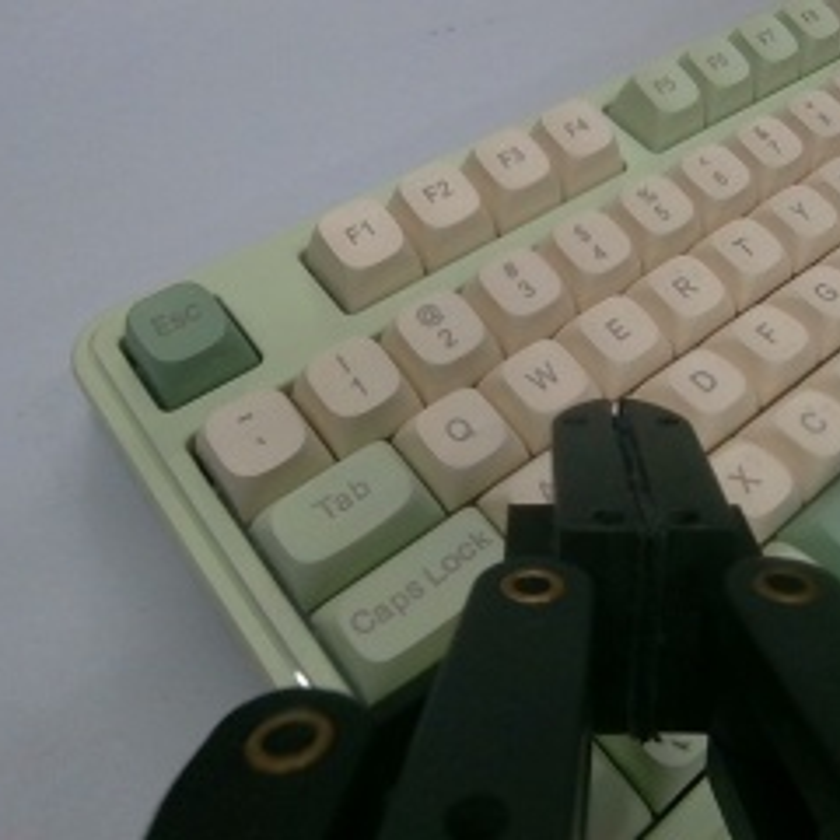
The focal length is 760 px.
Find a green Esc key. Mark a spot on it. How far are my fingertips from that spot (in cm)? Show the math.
Where the fingertips would meet: pixel (600, 471), depth ≈ 11.4 cm
Green Esc key: pixel (187, 344), depth ≈ 13.2 cm
Ahead = object depth − fingertip depth = 13.2 − 11.4 = 1.8 cm
Right of the fingertips ≈ -7.0 cm
Down from the fingertips ≈ -2.1 cm
Total distance = √(ahead² + right² + down²) = √(1.8² + (-7.0)² + (-2.1)²) = 7.5 cm
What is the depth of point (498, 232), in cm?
16.6
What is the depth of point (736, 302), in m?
0.159
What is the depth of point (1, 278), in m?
0.189
